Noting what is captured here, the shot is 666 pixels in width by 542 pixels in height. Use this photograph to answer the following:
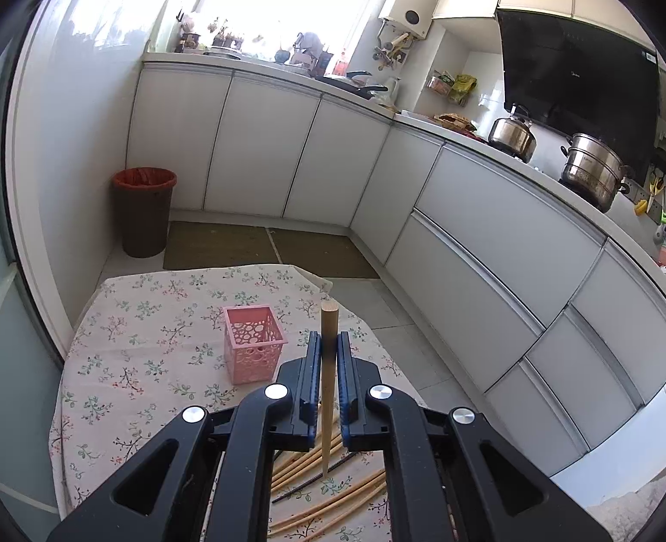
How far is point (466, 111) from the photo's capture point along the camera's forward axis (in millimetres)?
1349

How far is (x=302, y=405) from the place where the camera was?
2.99 inches

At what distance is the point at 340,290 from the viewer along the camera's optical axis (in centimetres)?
113.9

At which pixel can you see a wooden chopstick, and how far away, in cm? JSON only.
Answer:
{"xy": [328, 382], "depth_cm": 13.4}

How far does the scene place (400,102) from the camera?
59.24 inches

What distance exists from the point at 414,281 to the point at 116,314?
40.66 inches

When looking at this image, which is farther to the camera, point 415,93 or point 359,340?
point 415,93

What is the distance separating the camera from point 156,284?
45.3cm

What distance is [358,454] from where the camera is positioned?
332mm

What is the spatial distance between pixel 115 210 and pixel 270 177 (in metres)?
0.71

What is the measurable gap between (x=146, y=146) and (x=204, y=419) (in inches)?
47.21

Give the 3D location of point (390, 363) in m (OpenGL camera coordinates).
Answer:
(0.118, -0.188, -0.516)

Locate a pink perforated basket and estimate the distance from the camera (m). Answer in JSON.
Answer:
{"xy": [253, 345], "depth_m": 0.324}

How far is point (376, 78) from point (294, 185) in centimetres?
104.8

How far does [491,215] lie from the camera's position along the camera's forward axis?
77.0cm

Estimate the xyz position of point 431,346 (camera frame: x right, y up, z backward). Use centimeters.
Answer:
(41.0, -31.3, -102.6)

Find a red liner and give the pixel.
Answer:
[144,180]

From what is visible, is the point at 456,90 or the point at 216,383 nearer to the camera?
the point at 216,383

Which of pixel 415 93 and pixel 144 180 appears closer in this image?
pixel 144 180

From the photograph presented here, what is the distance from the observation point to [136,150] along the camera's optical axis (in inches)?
31.72
